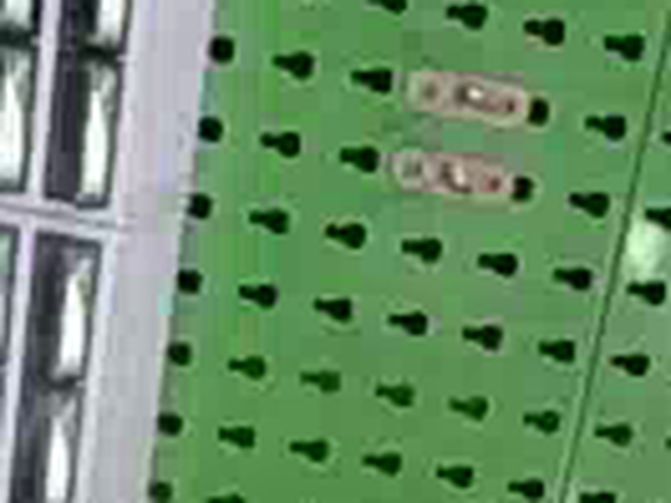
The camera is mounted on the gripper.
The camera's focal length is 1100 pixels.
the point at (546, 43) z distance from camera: 0.78 metres.
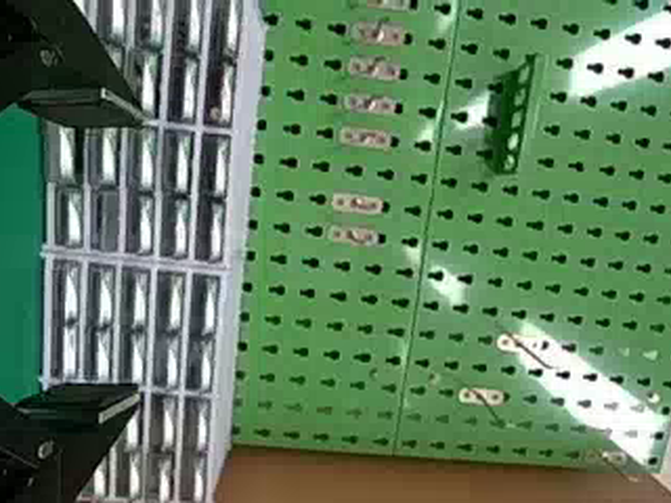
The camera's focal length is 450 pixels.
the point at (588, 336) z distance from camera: 0.84 metres.
